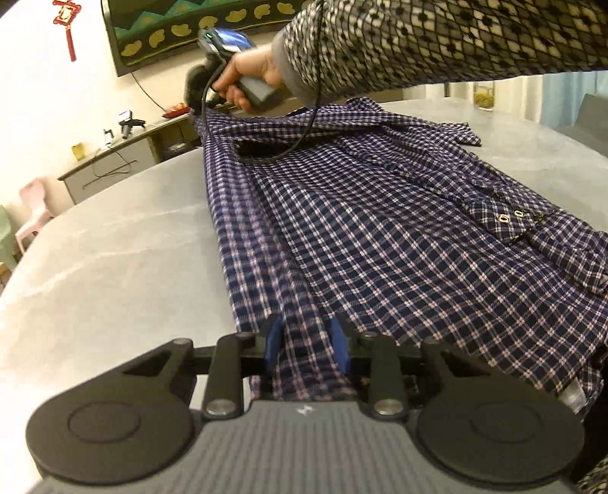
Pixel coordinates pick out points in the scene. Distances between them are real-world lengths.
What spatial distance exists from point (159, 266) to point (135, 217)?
0.542ft

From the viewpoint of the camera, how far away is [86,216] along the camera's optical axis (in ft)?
1.416

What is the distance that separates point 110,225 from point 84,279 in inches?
5.17

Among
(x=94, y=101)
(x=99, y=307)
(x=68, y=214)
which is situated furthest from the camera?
(x=94, y=101)

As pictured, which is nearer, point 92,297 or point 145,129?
point 92,297

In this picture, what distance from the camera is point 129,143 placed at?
118.6 cm

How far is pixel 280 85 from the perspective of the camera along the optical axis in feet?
0.990

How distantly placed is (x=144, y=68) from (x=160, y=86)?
166 mm

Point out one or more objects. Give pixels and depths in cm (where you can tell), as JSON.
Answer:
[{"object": "plaid shirt", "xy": [379, 236]}, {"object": "grey worktop", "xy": [114, 266], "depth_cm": 28.4}]

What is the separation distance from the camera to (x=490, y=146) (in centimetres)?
40.4

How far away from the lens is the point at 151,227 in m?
0.338

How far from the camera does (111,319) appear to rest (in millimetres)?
219

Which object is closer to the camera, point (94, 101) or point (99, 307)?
point (99, 307)

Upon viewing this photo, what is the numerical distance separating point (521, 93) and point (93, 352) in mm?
1811

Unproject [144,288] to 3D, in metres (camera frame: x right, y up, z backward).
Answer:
(-0.161, -0.029, -0.246)

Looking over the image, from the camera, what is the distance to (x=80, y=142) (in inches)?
49.89

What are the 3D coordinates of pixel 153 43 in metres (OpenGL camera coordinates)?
(-0.881, 1.226, -1.081)

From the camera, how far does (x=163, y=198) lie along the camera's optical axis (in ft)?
1.329
